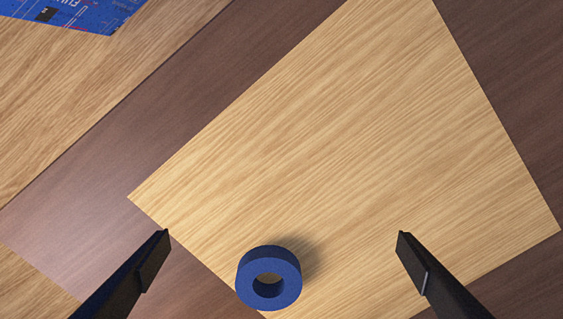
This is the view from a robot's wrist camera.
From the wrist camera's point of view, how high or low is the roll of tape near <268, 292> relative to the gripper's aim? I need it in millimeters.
145 mm down.
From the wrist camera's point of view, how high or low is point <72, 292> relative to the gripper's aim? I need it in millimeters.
152 mm down.
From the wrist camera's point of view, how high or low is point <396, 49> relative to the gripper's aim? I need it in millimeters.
85 mm up.
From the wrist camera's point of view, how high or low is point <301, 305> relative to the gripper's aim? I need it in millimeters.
176 mm down.
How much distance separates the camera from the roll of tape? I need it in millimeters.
Around 274 mm.
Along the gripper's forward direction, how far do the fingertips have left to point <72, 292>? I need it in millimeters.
Around 111 mm.
